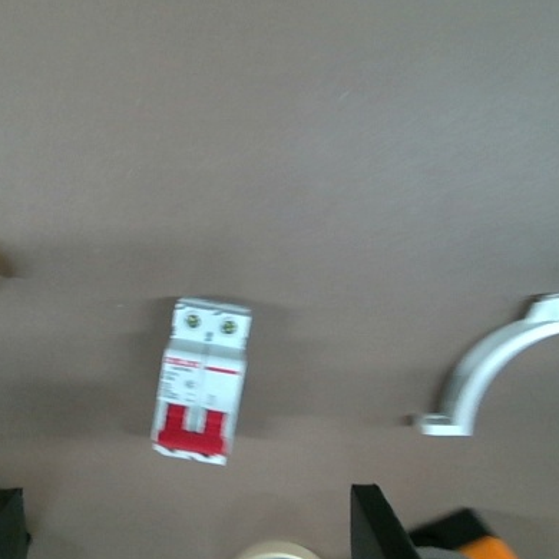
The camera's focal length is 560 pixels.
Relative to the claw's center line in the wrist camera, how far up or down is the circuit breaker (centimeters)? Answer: 1.2 up
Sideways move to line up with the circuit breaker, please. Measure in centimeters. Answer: 0.3 to the right
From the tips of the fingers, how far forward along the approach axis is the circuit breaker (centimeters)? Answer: 8.8
